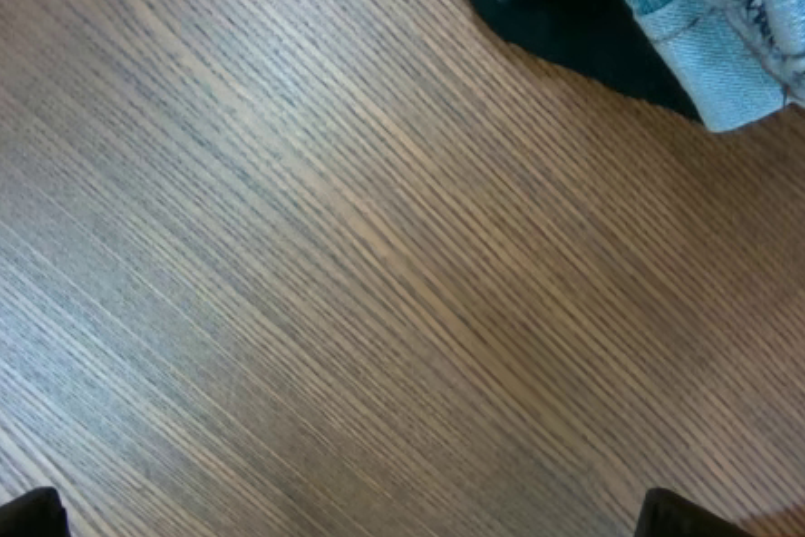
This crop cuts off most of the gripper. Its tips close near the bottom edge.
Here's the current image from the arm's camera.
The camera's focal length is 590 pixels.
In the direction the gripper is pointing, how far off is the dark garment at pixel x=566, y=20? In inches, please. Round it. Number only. 4
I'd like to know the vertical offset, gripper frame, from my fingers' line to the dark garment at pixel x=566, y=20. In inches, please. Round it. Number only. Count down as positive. -3
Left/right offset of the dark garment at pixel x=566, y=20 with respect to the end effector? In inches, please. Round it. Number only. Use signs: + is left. -2
